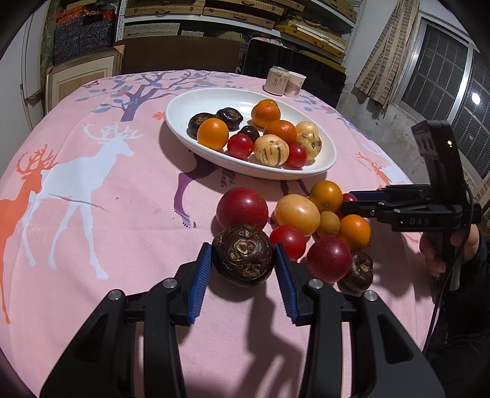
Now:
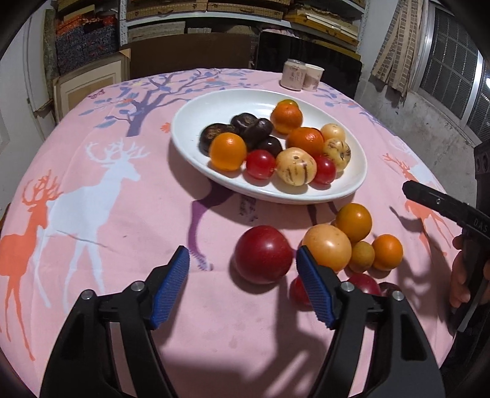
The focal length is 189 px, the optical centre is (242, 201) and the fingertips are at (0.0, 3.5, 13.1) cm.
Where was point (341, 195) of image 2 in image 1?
[310, 172]
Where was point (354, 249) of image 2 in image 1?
[322, 217]
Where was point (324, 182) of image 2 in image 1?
[296, 165]
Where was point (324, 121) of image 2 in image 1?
[300, 119]
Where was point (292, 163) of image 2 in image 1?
[268, 145]
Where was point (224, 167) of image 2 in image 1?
[209, 145]
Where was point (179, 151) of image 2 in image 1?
[171, 129]
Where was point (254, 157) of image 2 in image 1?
[235, 139]
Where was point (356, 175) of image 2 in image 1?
[325, 161]
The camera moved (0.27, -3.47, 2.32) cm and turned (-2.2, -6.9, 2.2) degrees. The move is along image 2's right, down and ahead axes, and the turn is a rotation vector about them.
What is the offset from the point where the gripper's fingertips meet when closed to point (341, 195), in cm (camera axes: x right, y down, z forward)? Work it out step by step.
In image 1: (310, 172)
Lens distortion: large, but it mostly cancels out here
Without the rotation = (310, 172) rotated by (2.2, 6.9, -2.2) degrees = (336, 160)
Parallax in y = 160 - 195 = -35 px
Pixels from centre = 160 - 201 = -41 px
Depth = (focal length * move down - pixels from centre * move ahead) / parallax = (189 * (-3.47) - (-41) * 2.32) / (-35) = (-655.83 - (-95.12)) / (-35) = -560.71 / (-35) = 16.0 cm
Right of the camera: about 9.3 cm
Down from the camera: about -0.6 cm
Offset = (right, down, depth) - fingertips = (9.3, -0.6, 16.0) - (0.0, 3.5, 13.1) = (9.3, -4.1, 2.9) cm
Between the fingers? no
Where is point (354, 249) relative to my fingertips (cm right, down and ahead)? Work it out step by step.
In image 1: (322, 217)
Lens distortion: too large to triangulate
Depth by eye: about 13.9 cm
Right of the camera: about 9.7 cm
Down from the camera: about 4.1 cm
Offset = (right, down, depth) - fingertips = (9.7, 4.1, 13.9) - (0.0, 3.5, 13.1) = (9.7, 0.6, 0.8) cm
Between the fingers? no
